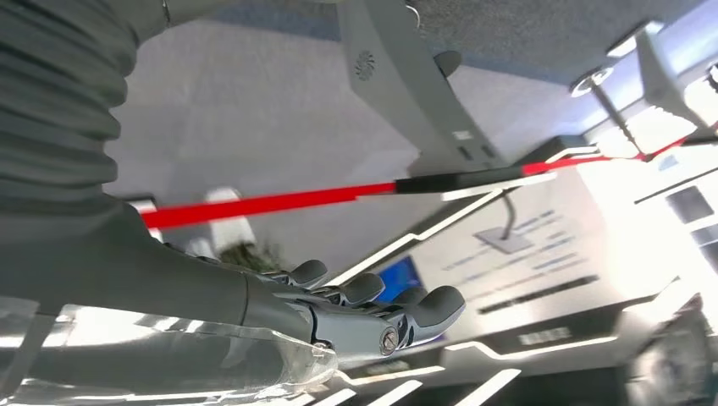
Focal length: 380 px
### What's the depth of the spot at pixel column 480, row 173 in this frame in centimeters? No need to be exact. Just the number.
97

